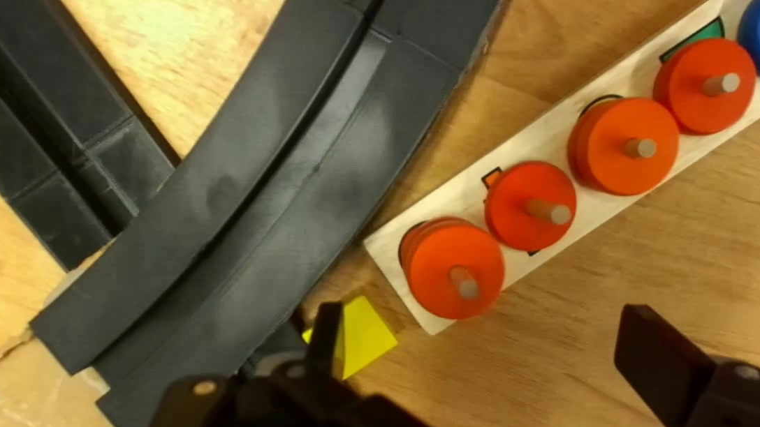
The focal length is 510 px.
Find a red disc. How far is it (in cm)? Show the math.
Position in the image: (535, 180)
Opposite edges: (500, 175), (561, 236)
Size in the image = sqrt((561 - 500)**2 + (236 - 175)**2) = 86 px
True size ~ 3.7 cm
Depth = focal length * true size / size in the image = 510 * 3.7 / 86 = 21.9 cm
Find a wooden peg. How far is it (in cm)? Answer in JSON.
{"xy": [721, 84], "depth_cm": 19.2}
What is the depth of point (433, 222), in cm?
21.0
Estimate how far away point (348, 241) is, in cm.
18.2
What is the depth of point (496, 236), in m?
0.214
